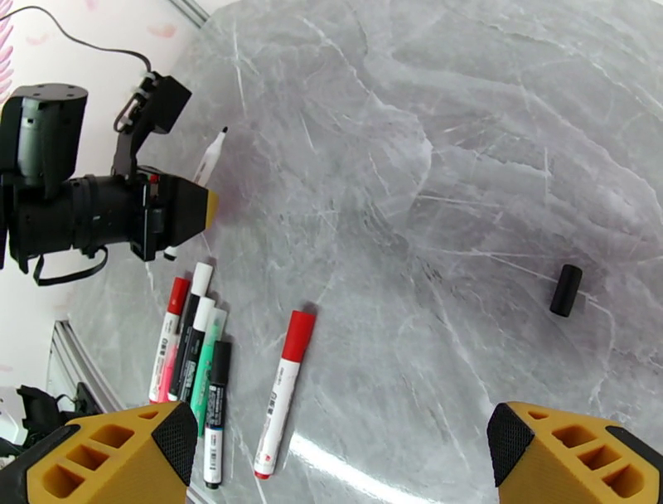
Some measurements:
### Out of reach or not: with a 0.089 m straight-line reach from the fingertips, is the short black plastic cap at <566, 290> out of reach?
yes

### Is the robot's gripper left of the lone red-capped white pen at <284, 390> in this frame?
no

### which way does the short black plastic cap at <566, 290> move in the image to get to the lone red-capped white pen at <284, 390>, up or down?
down

